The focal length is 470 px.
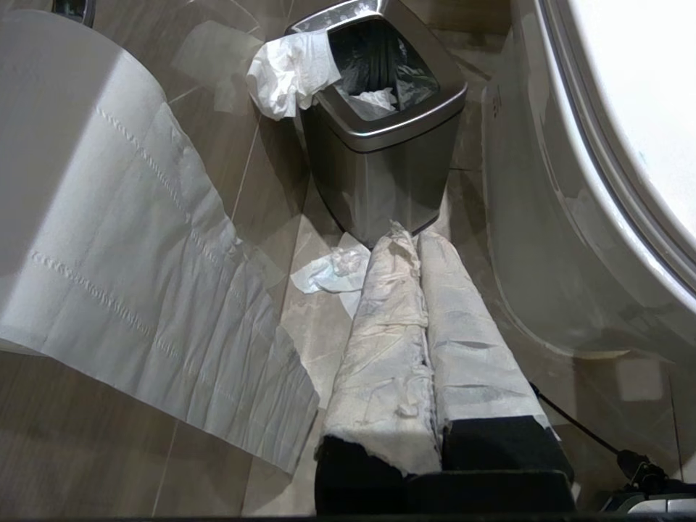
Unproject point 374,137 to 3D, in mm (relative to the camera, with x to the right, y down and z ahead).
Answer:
(32, -147, 563)

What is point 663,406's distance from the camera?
642 millimetres

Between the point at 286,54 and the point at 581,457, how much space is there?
65.2 centimetres

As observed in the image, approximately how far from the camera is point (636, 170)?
0.319 meters

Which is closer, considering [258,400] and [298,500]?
[258,400]

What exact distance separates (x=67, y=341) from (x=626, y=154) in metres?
0.350

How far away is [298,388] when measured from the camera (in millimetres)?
471

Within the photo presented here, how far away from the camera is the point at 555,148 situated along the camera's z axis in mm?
415

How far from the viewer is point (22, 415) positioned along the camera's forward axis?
257 mm

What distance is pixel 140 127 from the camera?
6.57 inches

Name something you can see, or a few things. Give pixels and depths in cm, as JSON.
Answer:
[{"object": "toilet-paper strip", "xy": [122, 254], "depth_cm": 16.7}]

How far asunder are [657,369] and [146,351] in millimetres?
724

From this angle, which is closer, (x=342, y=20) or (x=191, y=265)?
(x=191, y=265)

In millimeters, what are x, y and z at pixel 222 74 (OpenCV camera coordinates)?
(-116, -173, 443)

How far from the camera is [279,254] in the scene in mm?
694

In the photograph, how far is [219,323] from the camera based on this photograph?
0.257 meters

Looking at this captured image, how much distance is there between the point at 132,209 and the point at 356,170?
0.478m
